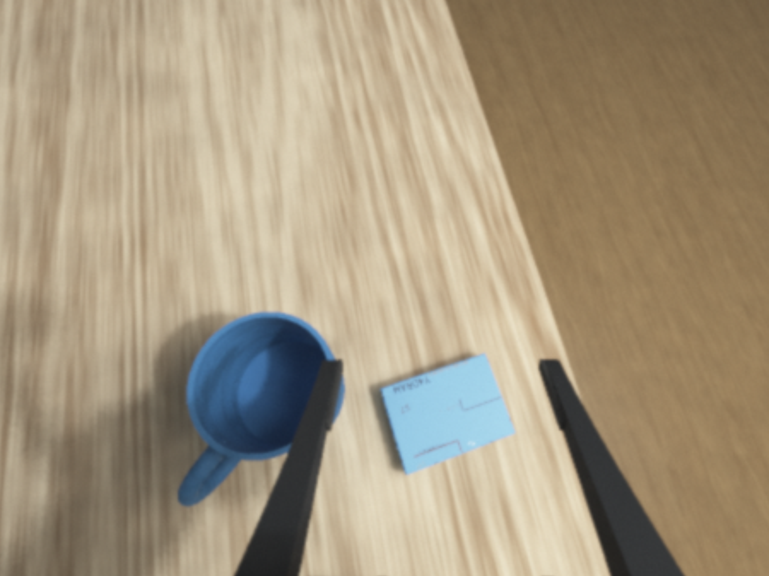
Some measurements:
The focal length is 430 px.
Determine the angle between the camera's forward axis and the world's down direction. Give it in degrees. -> 17 deg
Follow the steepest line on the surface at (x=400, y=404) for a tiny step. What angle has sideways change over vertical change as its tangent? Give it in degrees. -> 90 deg
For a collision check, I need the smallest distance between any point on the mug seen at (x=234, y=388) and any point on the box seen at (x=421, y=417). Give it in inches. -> 1.0 inches
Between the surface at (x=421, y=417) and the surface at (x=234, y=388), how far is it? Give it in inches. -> 5.0 inches
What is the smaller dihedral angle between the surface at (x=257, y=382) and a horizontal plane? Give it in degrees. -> 0 deg
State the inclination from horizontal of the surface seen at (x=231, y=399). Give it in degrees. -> 88 deg
